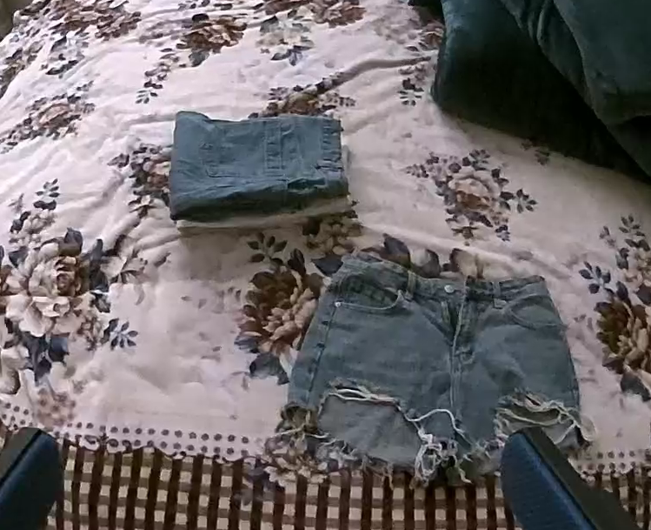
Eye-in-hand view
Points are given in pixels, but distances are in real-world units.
<question>Measure the straight-line distance from the spot at pixel [31, 131] to the spot at pixel [643, 235].</question>
<answer>My estimate is 139.8 cm.</answer>
<question>Find a bed. Give the pixel, then the depth in centimetres. Don't guess: give 'absent' if it isn't shown.</question>
<answer>[68, 292], 88.0 cm</answer>
<question>At what distance from the camera does the dark green blanket at [597, 50] appear? Don't guess: give 'absent' if it isn't shown.</question>
<answer>88.1 cm, roughly.</answer>
<question>Say the depth of the spot at pixel [389, 122].</question>
<answer>About 111.4 cm.</answer>
